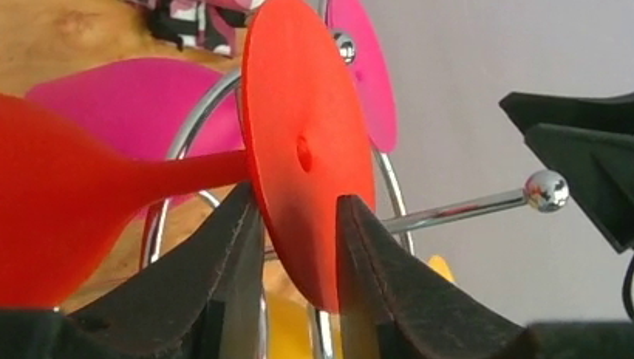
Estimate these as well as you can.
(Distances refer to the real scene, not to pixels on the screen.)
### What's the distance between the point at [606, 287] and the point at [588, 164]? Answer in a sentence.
The distance of the point at [606, 287] from the point at [588, 164] is about 534 millimetres.

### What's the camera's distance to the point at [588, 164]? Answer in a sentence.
In this image, the depth of the point at [588, 164] is roughly 371 millimetres.

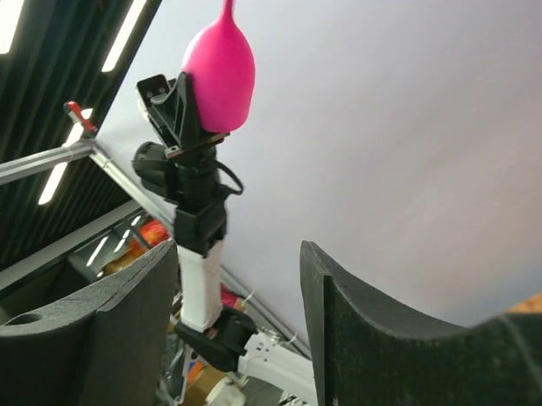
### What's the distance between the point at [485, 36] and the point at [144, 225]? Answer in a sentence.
The distance of the point at [485, 36] from the point at [144, 225] is about 4687 millimetres.

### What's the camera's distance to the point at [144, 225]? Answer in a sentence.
In this image, the depth of the point at [144, 225] is roughly 4829 millimetres.

